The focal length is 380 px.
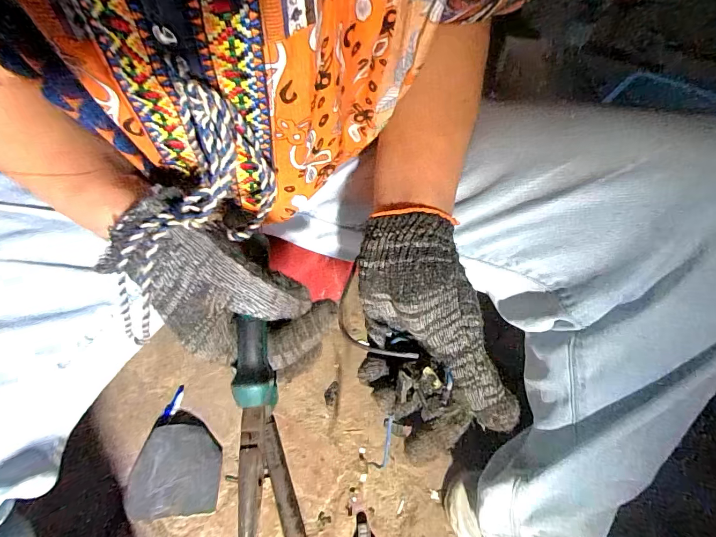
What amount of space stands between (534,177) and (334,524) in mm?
493

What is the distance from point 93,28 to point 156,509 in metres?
0.548

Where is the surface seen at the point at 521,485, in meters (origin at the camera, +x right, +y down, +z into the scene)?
(0.149, 0.198, 0.348)

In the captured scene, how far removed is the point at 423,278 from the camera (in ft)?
0.726

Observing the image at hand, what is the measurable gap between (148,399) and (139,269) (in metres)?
0.484

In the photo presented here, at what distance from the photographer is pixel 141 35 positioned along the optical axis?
0.156 meters

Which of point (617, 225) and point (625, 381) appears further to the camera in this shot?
point (625, 381)

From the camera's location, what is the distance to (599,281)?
243mm

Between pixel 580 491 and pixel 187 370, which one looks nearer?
pixel 580 491

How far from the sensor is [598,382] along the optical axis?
0.940ft

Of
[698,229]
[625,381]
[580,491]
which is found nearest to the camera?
[698,229]

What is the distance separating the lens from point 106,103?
7.57 inches

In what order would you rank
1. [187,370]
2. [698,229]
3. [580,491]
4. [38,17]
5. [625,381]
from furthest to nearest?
[187,370], [580,491], [625,381], [698,229], [38,17]

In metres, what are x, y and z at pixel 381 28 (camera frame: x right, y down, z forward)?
(0.014, -0.144, 0.225)

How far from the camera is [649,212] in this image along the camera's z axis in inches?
8.77

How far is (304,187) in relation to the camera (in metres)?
0.278

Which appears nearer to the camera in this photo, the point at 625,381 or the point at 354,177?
the point at 625,381

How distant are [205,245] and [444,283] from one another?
135 millimetres

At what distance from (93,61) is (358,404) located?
526 millimetres

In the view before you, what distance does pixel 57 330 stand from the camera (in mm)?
306

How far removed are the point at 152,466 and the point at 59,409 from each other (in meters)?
0.252

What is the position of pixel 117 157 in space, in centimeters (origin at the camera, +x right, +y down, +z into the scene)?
(-15.2, -7.0, 23.7)

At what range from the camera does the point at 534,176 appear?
25.9 centimetres
